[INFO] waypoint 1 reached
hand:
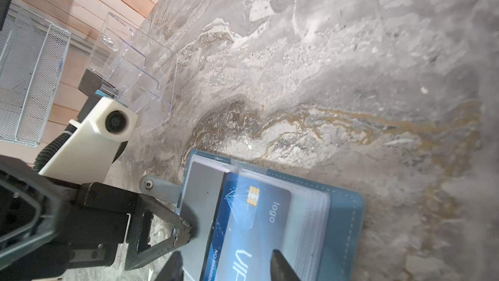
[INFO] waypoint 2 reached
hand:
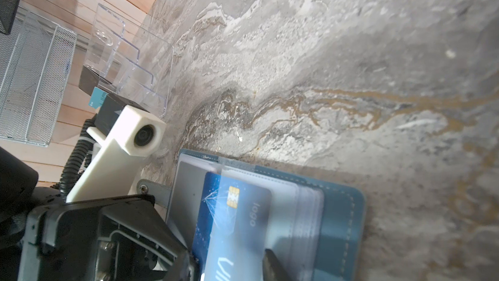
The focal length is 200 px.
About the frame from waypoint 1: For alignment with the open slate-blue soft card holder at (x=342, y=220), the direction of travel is right.
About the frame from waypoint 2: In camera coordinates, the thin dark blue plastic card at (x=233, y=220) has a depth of 117 mm.
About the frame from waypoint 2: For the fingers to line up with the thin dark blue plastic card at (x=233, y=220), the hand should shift 6 mm to the right.
